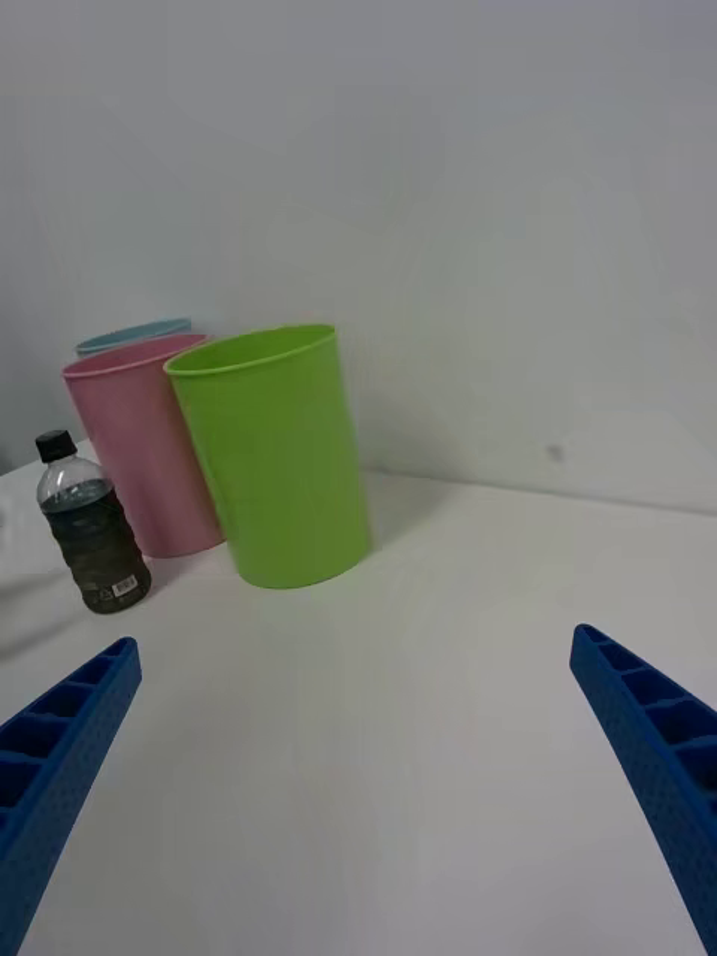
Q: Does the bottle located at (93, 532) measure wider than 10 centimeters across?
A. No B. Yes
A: A. No
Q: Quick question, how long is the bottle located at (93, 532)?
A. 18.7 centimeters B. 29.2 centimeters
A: A. 18.7 centimeters
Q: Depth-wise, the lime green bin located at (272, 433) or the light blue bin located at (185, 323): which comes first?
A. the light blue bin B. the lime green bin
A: B. the lime green bin
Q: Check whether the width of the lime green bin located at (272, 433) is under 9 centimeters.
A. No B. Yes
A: A. No
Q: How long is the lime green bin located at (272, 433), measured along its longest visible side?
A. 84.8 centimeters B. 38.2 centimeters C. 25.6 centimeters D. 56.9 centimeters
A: C. 25.6 centimeters
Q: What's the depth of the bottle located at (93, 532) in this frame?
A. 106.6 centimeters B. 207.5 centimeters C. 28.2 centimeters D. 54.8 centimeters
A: D. 54.8 centimeters
